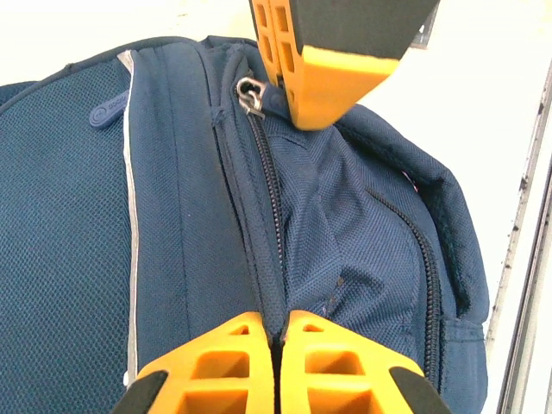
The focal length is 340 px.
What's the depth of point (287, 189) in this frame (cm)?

Roughly 12 centimetres

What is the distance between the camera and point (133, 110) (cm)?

Roughly 17 centimetres

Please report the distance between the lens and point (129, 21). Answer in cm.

Roughly 40 centimetres

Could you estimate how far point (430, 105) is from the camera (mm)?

Roughly 297 millimetres

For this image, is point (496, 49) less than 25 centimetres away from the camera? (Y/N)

N

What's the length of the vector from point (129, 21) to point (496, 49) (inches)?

Roughly 16 inches

